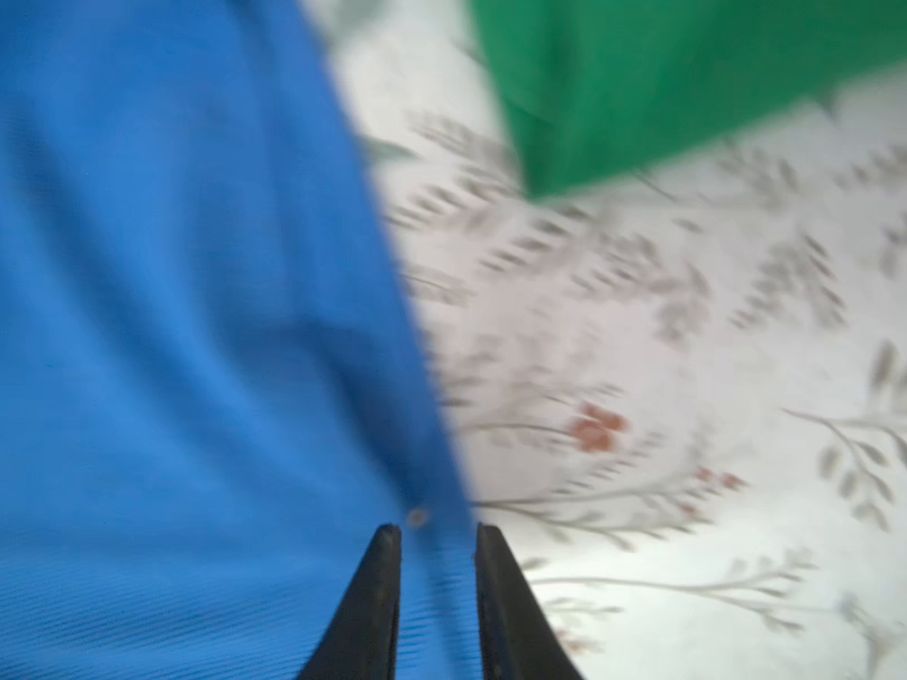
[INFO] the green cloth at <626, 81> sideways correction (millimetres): right: 43
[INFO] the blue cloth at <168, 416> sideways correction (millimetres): left: 78
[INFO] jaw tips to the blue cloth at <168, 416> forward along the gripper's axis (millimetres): 28
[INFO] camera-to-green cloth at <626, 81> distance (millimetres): 84
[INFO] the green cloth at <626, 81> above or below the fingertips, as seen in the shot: above
